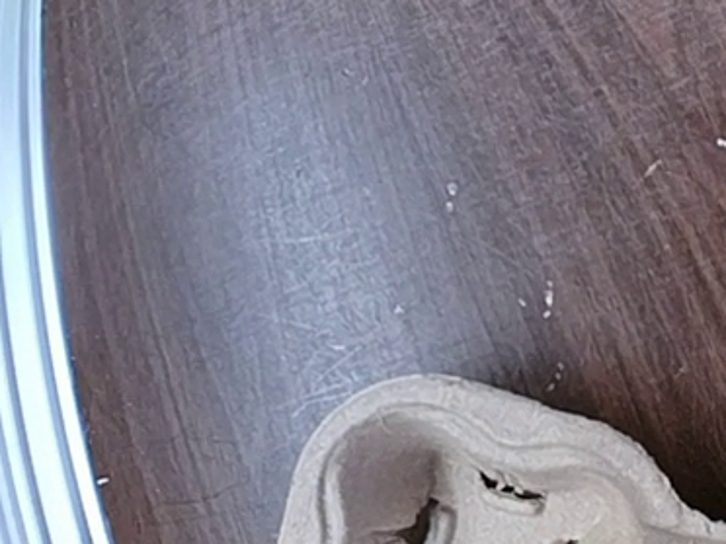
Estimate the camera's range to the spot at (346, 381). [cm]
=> Roughly 22.4 cm.
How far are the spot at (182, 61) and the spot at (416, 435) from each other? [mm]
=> Roughly 195 mm.
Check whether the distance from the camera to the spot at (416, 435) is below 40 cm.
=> Yes.
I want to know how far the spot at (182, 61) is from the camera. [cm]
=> Roughly 27.9 cm.
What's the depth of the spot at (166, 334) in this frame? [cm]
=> Roughly 25.8 cm.
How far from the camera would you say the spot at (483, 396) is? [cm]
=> Roughly 16.0 cm.
